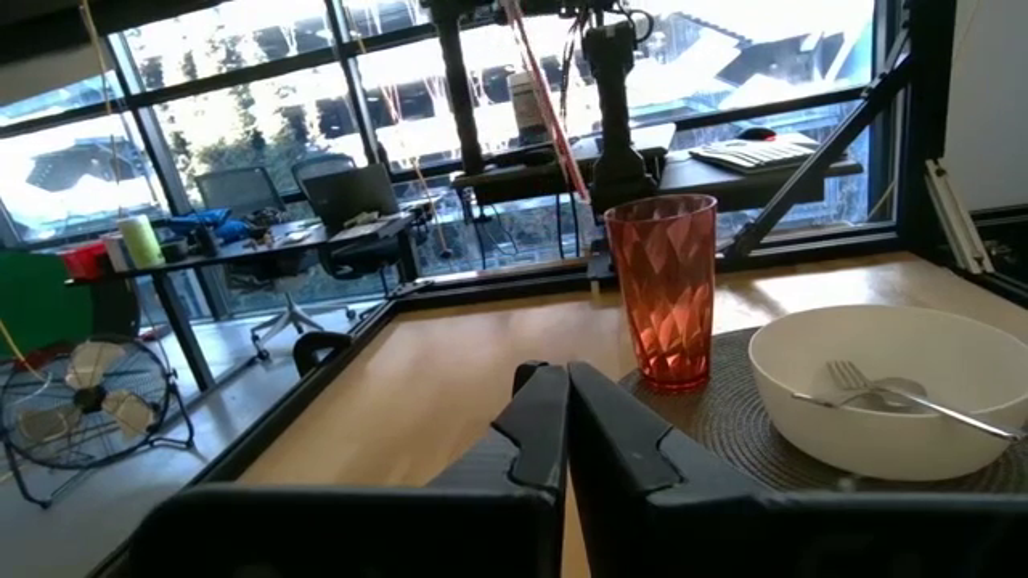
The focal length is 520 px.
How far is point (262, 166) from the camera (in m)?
3.527
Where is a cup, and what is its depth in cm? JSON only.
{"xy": [662, 227], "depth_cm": 40.6}
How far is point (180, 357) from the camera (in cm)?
327.2
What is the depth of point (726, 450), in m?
0.374
